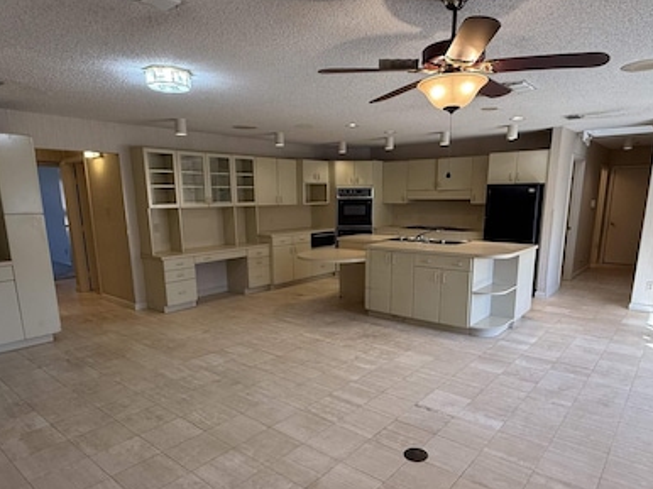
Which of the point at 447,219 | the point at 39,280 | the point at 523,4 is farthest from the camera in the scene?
the point at 447,219

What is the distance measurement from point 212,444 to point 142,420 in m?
0.66

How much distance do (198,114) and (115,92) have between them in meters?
1.12

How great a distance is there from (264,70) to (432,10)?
4.72ft

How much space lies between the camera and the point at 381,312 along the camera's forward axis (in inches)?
203

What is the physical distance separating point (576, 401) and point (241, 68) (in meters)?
3.50

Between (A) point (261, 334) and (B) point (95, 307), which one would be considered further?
(B) point (95, 307)

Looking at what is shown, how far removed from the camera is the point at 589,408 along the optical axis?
2837 millimetres

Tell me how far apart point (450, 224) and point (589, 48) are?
5314 mm

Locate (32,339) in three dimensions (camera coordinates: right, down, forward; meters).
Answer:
(-3.18, 1.07, 4.58)

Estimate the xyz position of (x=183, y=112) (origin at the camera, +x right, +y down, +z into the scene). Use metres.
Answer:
(-1.55, -1.40, 4.87)

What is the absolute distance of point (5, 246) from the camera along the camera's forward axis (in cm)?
447

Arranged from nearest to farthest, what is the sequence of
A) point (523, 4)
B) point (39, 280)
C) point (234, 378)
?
point (523, 4) < point (234, 378) < point (39, 280)

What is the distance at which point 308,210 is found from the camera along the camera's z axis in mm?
8274

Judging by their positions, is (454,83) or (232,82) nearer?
(454,83)

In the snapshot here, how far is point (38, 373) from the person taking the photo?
3787 mm

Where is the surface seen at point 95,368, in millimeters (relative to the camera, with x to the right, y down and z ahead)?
(-2138, 1180, 3861)

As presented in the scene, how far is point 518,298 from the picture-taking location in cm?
472

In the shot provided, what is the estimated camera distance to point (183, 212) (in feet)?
21.1

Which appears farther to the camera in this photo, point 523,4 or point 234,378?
point 234,378

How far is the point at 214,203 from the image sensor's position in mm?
6453

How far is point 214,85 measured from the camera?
3717mm

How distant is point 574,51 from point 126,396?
4023 mm
